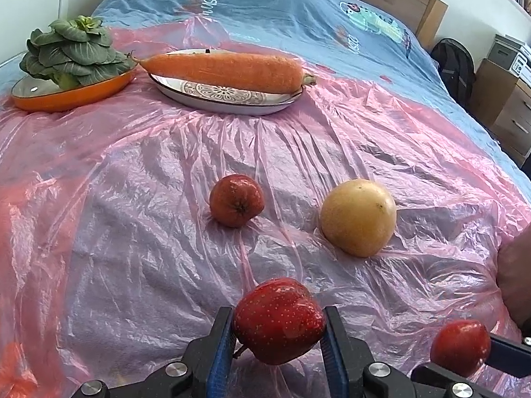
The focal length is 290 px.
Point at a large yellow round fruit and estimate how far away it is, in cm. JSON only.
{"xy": [358, 216], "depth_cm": 16.9}
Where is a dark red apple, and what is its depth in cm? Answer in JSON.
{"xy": [278, 327], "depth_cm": 9.9}
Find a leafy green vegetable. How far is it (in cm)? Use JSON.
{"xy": [73, 52], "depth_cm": 20.3}
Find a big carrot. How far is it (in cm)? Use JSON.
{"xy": [222, 72], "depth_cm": 27.2}
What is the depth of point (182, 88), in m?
0.26
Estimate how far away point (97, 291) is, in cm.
11.6
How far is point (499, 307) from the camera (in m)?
0.19
